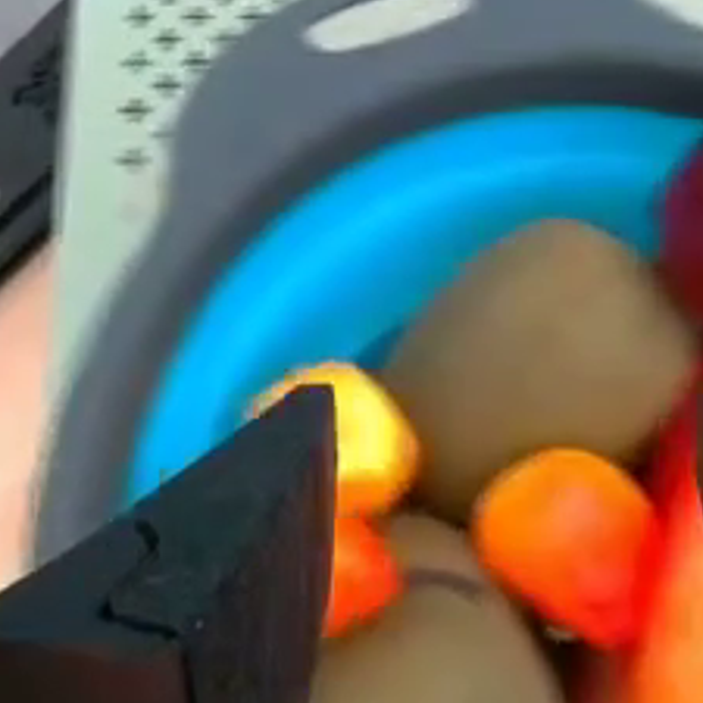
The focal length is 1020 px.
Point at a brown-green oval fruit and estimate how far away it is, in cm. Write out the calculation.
Pixel: (545, 354)
Edge pixels: (495, 244), (567, 444)
Span in pixels = √((567 - 495)² + (444 - 244)²) = 213 px
True span ≈ 4.3 cm
Depth = focal length × true span / span in pixels = 1020 × 4.3 / 213 = 20.6 cm
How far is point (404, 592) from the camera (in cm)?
17.2
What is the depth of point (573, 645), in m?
0.18
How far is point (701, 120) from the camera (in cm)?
21.0
